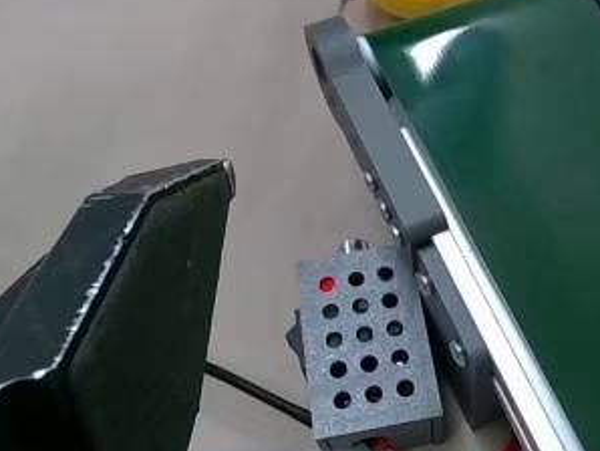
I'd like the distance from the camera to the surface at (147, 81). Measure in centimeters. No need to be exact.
It's 35 centimeters away.
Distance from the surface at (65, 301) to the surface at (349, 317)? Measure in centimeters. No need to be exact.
Around 19 centimeters, point to point.
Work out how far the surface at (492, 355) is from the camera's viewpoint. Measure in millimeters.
Approximately 208 millimeters.
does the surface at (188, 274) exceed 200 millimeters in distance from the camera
Nope
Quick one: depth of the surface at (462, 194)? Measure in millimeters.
It's 233 millimeters away.
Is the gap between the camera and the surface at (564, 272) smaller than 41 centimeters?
Yep
